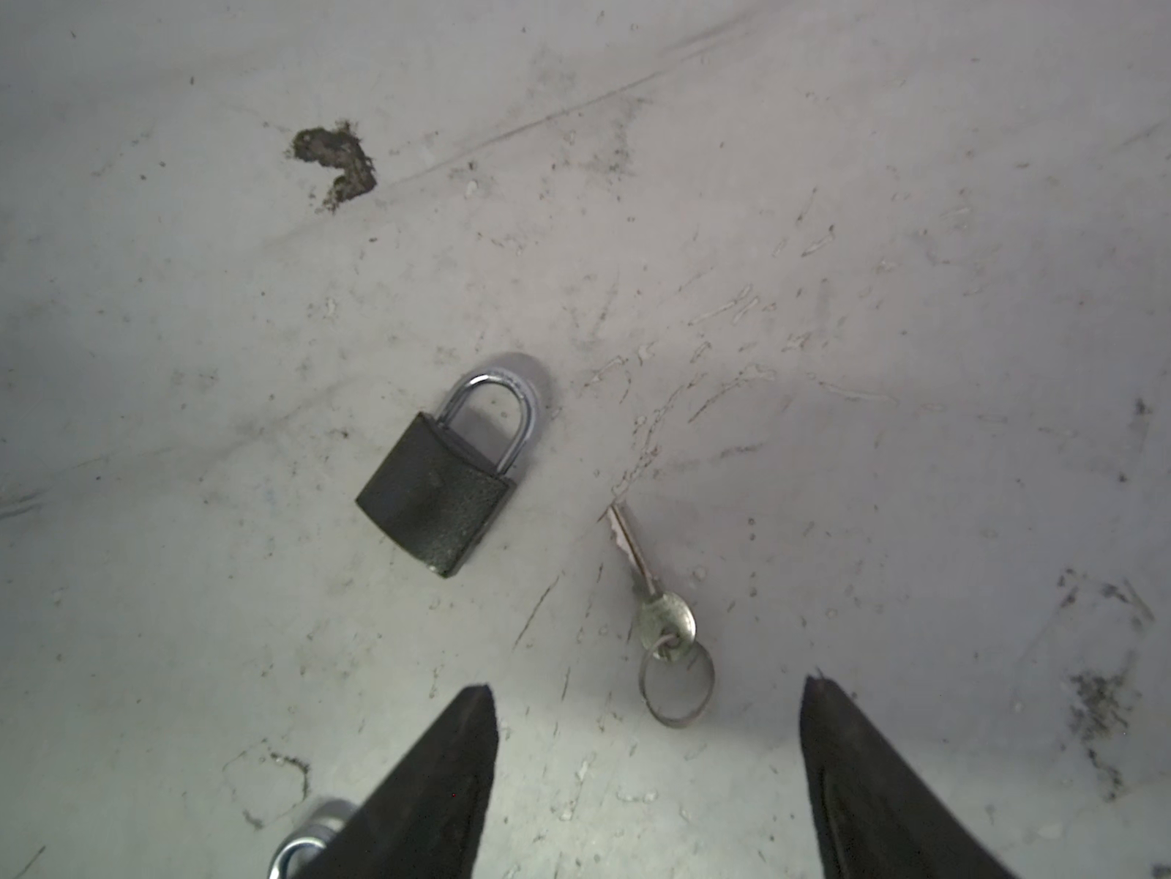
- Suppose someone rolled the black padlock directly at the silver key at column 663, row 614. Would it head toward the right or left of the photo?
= right
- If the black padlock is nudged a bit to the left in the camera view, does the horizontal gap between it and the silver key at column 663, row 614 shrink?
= no
